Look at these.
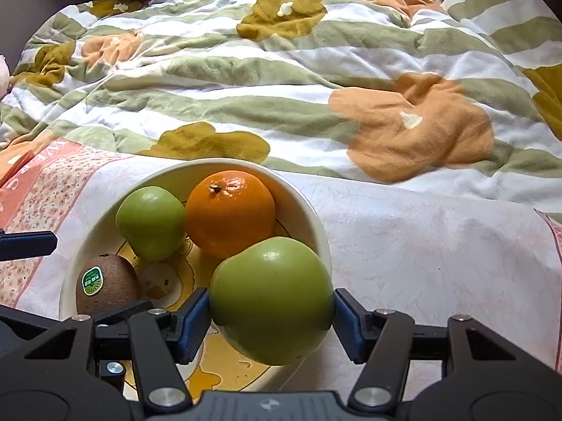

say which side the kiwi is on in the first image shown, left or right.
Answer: left
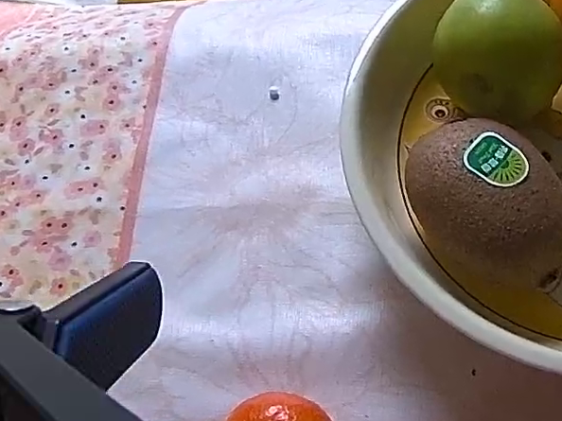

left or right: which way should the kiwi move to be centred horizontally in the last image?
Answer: left
